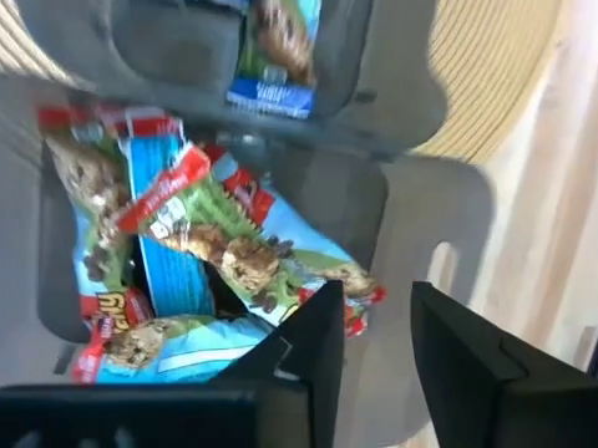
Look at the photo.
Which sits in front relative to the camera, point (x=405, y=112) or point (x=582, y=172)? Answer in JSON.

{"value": "point (x=405, y=112)"}

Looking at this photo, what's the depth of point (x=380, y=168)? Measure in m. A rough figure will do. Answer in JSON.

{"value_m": 0.24}

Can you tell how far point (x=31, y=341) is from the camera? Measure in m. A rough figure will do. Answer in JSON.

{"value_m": 0.21}

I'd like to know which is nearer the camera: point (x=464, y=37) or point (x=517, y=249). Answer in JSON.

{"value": "point (x=464, y=37)"}

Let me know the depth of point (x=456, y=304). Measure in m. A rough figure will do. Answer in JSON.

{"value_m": 0.09}

